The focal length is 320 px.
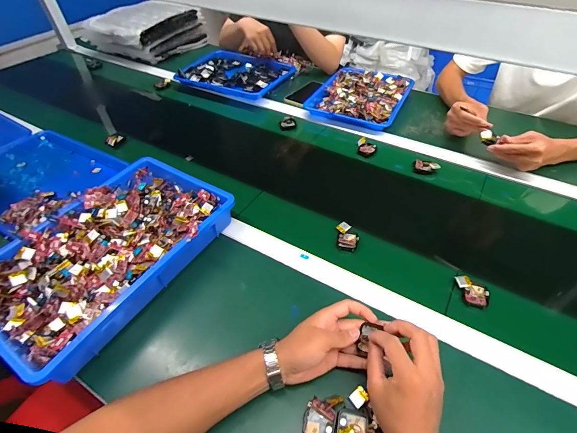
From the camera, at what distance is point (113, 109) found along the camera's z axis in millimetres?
1274

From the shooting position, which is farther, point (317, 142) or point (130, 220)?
point (317, 142)

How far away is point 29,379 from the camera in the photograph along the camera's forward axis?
391mm

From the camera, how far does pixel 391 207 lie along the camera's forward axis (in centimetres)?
129.2

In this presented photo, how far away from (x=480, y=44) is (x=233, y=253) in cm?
44.8

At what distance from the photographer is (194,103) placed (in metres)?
1.051

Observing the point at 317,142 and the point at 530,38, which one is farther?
the point at 317,142

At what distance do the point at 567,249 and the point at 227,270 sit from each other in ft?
3.201

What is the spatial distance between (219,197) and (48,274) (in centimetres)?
28.8

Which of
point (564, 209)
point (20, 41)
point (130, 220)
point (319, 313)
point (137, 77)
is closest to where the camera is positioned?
point (319, 313)

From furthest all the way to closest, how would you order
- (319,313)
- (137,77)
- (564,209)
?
(137,77) > (564,209) > (319,313)

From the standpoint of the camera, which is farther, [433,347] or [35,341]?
[35,341]

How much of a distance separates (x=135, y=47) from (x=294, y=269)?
953mm

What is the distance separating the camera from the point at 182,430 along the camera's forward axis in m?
0.368

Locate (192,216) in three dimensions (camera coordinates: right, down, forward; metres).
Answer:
(-0.167, 0.001, 0.578)

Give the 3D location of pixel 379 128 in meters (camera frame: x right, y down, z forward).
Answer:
(0.233, -0.223, 0.810)

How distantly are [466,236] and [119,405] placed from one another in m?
1.072

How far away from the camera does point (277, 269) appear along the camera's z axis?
540mm

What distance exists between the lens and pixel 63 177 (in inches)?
28.91

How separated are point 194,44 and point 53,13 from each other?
483mm

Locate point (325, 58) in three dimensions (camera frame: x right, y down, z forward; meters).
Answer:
(0.121, -0.500, 1.024)

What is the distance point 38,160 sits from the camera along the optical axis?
2.528 ft

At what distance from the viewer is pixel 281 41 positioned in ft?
3.543
